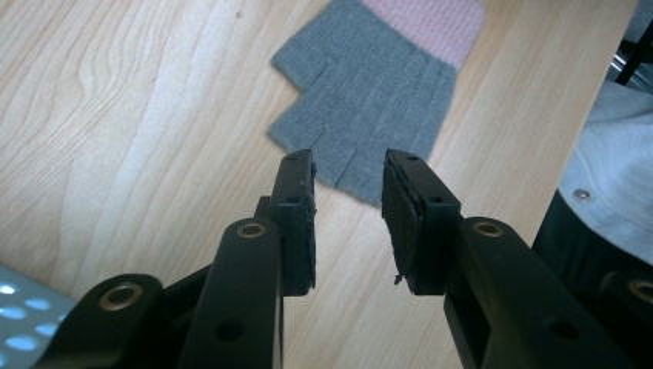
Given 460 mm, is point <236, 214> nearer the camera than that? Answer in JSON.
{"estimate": true}

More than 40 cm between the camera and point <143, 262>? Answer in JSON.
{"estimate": false}

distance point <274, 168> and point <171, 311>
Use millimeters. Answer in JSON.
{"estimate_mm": 130}

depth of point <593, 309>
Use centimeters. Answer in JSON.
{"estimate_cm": 6.2}

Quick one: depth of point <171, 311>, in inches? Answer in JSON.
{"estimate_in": 2.6}

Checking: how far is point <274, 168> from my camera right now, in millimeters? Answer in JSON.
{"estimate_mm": 191}

